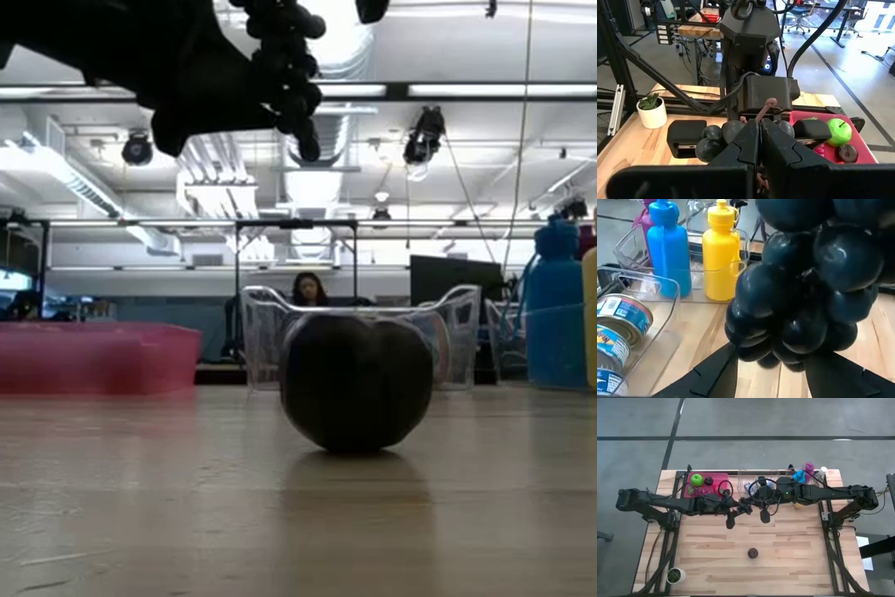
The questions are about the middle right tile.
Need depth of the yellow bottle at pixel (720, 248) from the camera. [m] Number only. 0.407
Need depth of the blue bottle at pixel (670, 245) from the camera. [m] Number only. 0.404
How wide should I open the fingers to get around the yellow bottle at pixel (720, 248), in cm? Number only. 6.9
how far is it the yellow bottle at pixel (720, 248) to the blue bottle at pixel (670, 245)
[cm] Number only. 9.0
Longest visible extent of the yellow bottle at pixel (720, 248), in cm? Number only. 19.5
